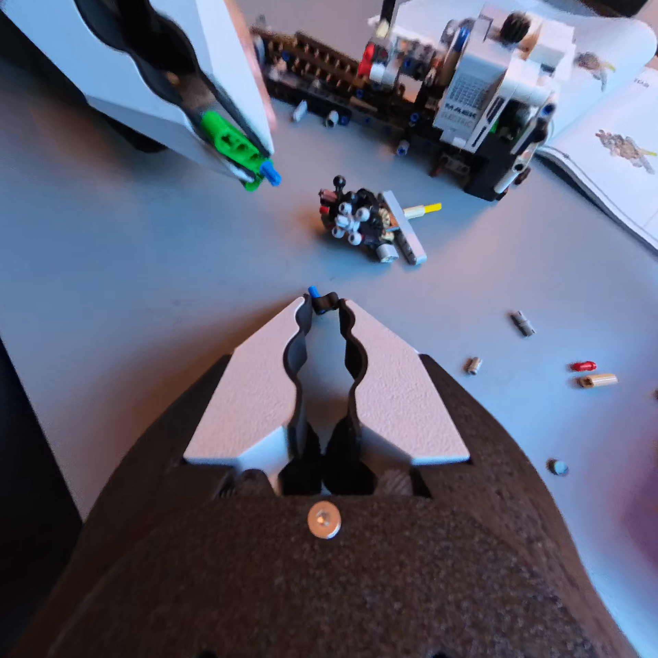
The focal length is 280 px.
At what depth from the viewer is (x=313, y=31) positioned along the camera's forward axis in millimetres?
238

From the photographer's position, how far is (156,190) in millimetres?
176

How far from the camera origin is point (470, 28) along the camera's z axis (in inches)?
5.97

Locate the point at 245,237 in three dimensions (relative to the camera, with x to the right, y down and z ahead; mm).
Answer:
(-52, -57, 172)

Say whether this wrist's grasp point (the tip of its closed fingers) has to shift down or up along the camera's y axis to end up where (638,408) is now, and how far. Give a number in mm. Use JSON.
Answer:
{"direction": "down", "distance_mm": 61}

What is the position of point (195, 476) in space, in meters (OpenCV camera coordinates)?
(-0.029, 0.032, 0.060)

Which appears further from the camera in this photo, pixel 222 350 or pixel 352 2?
pixel 352 2

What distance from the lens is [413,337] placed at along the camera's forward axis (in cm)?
16.2

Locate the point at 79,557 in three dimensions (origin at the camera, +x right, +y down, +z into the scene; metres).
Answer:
(-0.044, 0.040, 0.048)

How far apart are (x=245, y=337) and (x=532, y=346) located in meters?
0.170

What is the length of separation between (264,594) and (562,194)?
287 mm

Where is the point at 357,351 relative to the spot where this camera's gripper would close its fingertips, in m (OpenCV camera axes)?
(0.011, 0.023, -0.053)

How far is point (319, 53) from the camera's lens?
0.195m

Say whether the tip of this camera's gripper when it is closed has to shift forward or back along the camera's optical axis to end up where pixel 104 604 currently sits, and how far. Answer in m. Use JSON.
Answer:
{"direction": "back", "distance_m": 0.112}

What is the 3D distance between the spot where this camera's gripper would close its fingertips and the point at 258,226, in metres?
0.071

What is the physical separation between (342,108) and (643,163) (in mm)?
243

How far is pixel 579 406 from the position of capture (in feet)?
0.518

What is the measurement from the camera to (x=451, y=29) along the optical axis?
0.167m

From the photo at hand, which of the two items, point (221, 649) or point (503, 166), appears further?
point (503, 166)

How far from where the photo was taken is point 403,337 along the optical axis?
0.531 feet

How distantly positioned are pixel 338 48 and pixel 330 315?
0.241 metres

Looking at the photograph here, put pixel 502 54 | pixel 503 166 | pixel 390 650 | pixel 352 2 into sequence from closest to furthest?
pixel 390 650 → pixel 502 54 → pixel 503 166 → pixel 352 2

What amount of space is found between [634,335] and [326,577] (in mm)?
238

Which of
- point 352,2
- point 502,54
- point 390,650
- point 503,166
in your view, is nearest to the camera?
point 390,650

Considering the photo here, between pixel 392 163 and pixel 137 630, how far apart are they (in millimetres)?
241

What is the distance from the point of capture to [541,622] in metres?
0.039

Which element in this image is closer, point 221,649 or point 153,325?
point 221,649
